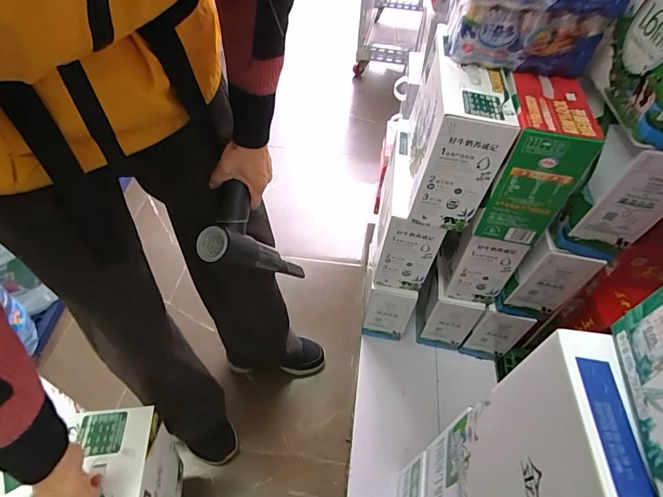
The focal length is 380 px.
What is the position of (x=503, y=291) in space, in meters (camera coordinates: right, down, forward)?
(0.353, 0.089, 0.783)

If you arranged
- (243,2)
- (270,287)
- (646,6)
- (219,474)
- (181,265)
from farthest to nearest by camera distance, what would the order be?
(181,265) → (219,474) → (270,287) → (646,6) → (243,2)

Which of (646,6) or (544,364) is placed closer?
(544,364)

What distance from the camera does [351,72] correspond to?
6.331 feet

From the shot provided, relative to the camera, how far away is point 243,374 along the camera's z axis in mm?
1001

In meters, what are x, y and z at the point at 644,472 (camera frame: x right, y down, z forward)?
(0.183, 0.131, 0.223)

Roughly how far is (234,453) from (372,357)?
0.388 meters

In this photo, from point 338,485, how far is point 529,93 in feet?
2.807

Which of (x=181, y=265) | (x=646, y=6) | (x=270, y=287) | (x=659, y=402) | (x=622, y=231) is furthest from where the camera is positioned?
(x=181, y=265)

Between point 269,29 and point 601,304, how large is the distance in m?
0.862

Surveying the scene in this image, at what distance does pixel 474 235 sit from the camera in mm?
664

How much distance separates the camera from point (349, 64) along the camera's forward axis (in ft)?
6.293

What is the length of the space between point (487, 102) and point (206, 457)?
91.3 cm

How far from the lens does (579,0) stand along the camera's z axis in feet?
1.692

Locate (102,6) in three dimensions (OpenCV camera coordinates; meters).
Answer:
(-0.146, -0.155, 0.243)

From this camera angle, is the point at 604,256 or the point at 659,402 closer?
the point at 659,402

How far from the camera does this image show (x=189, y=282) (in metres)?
1.141

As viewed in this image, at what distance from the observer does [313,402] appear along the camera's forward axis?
97.7 centimetres

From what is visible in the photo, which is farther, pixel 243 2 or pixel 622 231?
pixel 622 231

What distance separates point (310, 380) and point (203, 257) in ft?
1.992

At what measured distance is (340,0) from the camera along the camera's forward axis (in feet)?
5.570

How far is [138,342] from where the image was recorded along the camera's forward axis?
1.888 feet

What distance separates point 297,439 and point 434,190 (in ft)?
2.189
